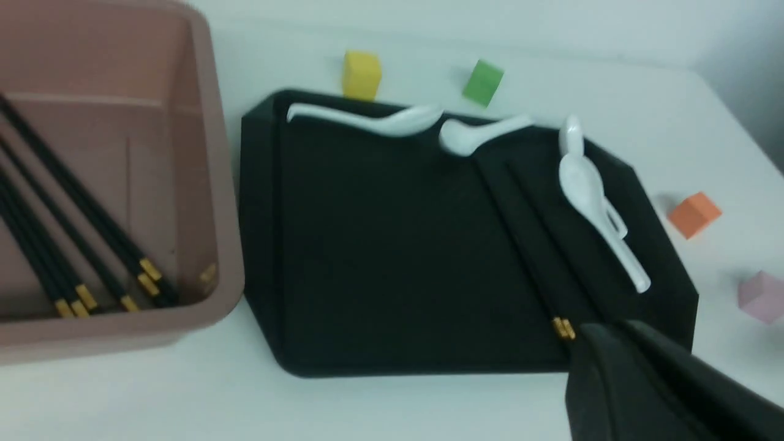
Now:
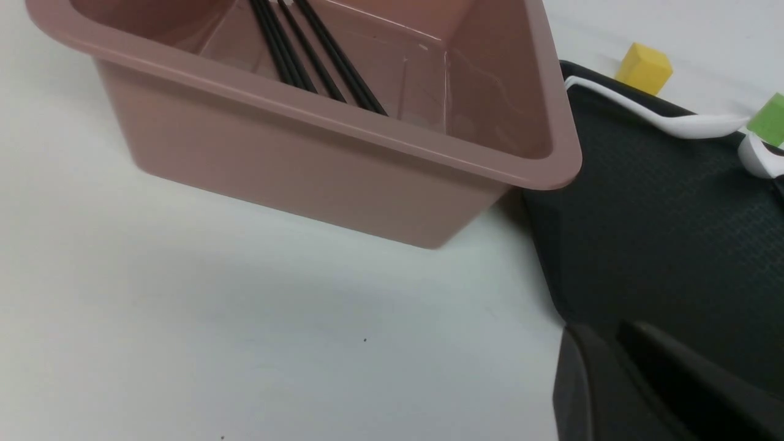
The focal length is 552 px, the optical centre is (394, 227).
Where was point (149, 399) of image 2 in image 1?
out of view
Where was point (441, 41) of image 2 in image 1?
[160, 105]
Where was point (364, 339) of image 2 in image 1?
out of view
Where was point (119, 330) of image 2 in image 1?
out of view
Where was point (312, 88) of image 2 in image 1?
[36, 216]
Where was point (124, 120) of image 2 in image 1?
out of view
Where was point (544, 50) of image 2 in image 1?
[218, 161]
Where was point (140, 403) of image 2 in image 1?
out of view
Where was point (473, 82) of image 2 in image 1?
[187, 165]
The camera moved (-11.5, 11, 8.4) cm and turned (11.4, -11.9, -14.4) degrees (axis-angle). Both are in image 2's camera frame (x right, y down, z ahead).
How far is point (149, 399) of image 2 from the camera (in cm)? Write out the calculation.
Same point in image 1: out of view, so can't triangulate
Depth ≈ 19.6 cm
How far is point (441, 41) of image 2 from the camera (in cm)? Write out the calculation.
Same point in image 1: (160, 105)
Lens distortion: small
Corrected for the turn = (160, 105) rotated by (-11.4, 11.9, 14.4) degrees = (311, 184)
Parallax in y = 184 - 41 = 143 px
Pixels from centre = 184 - 227 = -43 px
Depth = (focal length × move down - pixels from centre × move ahead) / parallax = (552 × 11 - (-43) × 8.4) / 143 = (6072 - (-361.2)) / 143 = 6433.2 / 143 = 45.0 cm
